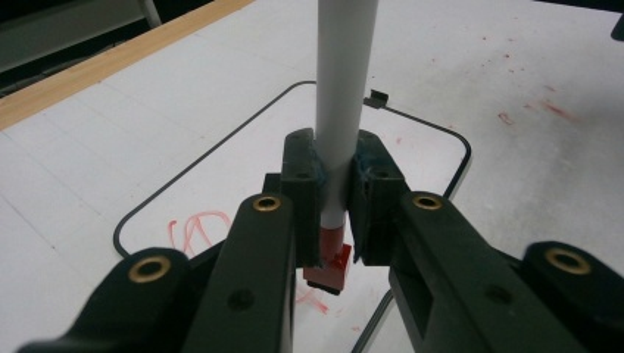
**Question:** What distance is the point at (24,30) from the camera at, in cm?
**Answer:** 122.4 centimeters

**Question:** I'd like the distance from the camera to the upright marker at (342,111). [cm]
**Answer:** 8.6 centimeters

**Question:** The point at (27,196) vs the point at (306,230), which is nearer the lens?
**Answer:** the point at (306,230)

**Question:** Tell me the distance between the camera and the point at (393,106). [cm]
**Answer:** 27.1 centimeters

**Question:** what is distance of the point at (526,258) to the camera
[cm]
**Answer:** 6.3 centimeters

